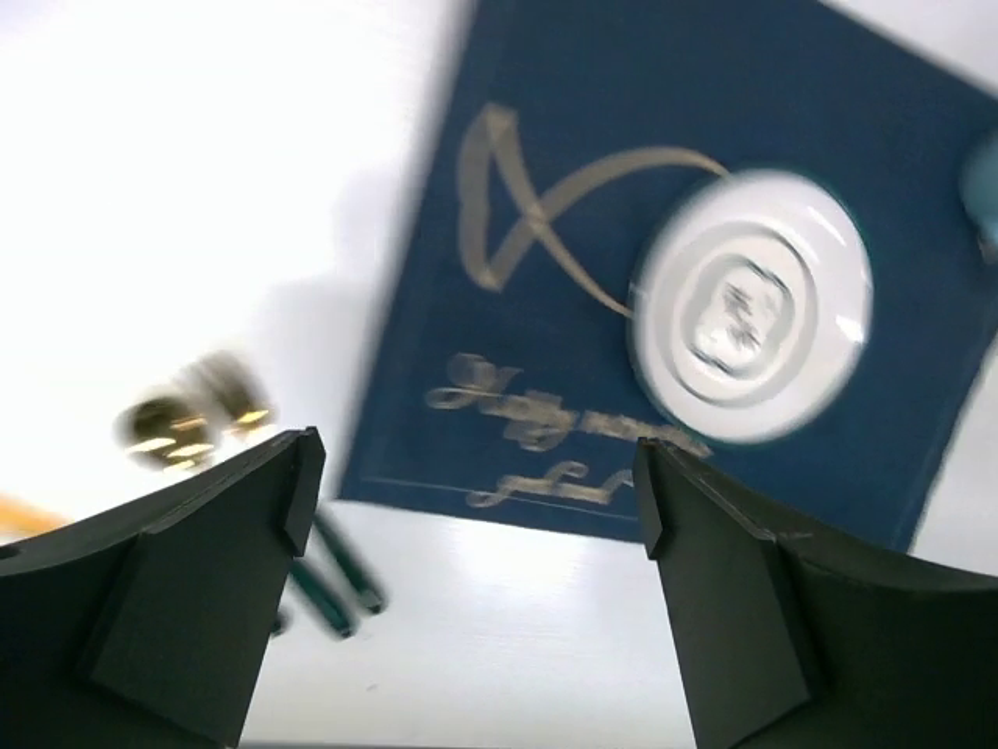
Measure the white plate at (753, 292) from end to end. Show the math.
Physical size ≈ 17.9 cm
Edges: (691, 429), (814, 184)
Size in the image = √((814 - 691)² + (429 - 184)²) = 274 px
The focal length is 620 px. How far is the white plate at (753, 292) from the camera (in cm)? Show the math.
Distance from the camera = focal length · physical size / size in the image = 620 · 17.9 / 274 = 40.5 cm
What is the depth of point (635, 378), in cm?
39.9
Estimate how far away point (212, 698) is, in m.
0.102
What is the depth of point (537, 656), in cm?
43.0
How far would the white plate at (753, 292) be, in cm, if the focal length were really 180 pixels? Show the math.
Distance from the camera = focal length · physical size / size in the image = 180 · 17.9 / 274 = 11.8 cm
